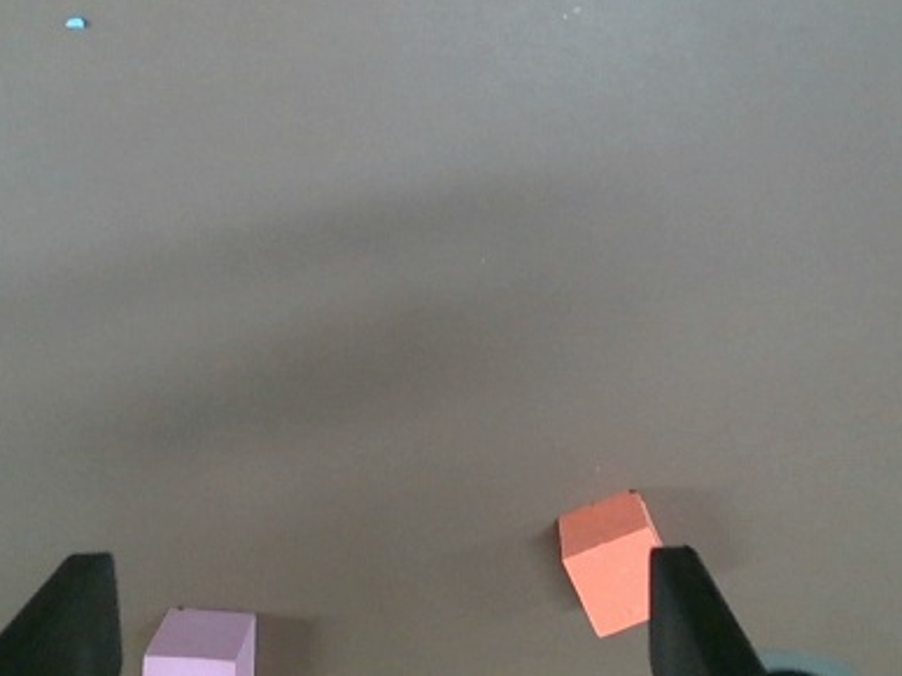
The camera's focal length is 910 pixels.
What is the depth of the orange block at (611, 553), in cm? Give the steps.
Physical size ≈ 8.0 cm
Opposite edges: (593, 503), (638, 623)
Size in the image = sqrt((638 - 593)^2 + (623 - 503)^2) = 128 px
Depth = focal length * physical size / size in the image = 910 * 8.0 / 128 = 56.9 cm
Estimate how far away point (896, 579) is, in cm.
62.3
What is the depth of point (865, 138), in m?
0.577
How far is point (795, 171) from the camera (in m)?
0.582
